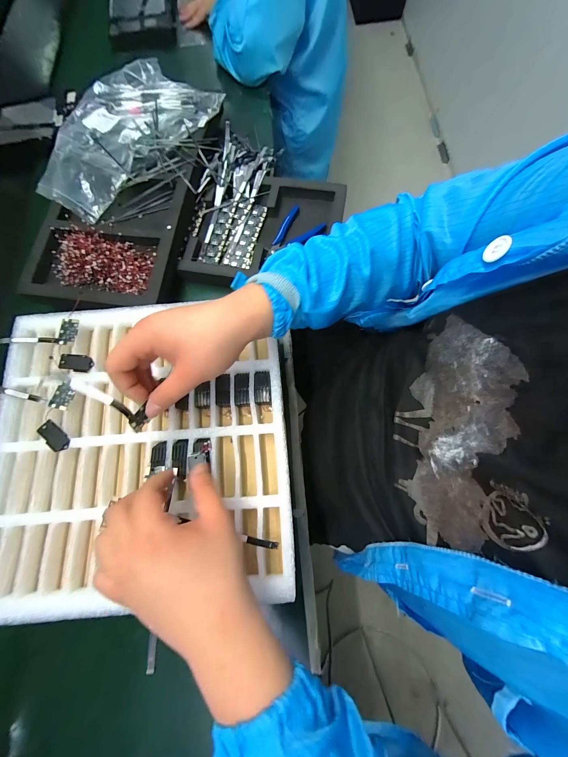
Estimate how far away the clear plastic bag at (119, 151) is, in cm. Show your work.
Opposite edges: (156, 59), (65, 208)
Physical size ≈ 30.3 cm
Apparent size = sqrt((156 - 65)^2 + (208 - 59)^2) = 175 px
Focal length ≈ 280 px
Depth = focal length * physical size / apparent size = 280 * 30.3 / 175 = 48.5 cm
